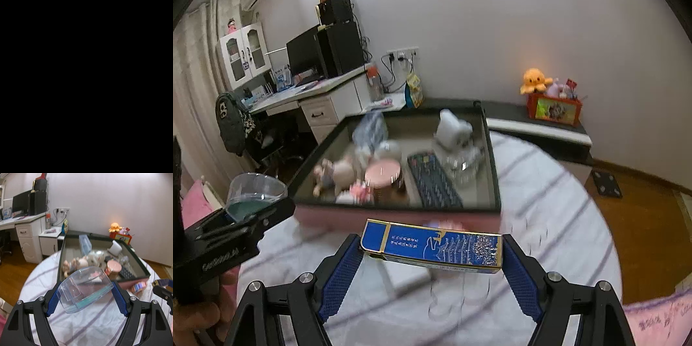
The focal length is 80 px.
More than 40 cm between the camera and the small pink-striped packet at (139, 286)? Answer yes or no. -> No
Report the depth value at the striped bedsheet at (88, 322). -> About 14.1 cm
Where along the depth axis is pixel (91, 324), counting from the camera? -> About 13.7 cm
